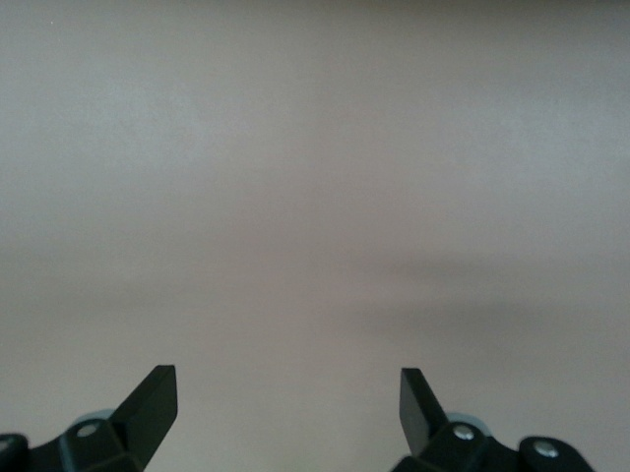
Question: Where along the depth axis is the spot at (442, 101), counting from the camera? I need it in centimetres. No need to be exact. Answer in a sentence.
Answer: Along the camera's viewing axis, the spot at (442, 101) is 55 centimetres out.

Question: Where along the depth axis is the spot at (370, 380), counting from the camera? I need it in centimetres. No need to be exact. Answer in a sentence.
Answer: Along the camera's viewing axis, the spot at (370, 380) is 62 centimetres out.

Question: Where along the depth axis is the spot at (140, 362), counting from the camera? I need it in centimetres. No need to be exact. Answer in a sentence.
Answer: Along the camera's viewing axis, the spot at (140, 362) is 61 centimetres out.

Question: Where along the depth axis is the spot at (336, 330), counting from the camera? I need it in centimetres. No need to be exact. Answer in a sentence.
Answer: Along the camera's viewing axis, the spot at (336, 330) is 61 centimetres out.

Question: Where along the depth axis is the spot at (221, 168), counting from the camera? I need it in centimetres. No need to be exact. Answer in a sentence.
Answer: Along the camera's viewing axis, the spot at (221, 168) is 56 centimetres out.

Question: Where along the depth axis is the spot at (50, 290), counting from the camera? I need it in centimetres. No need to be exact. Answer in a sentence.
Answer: Along the camera's viewing axis, the spot at (50, 290) is 59 centimetres out.

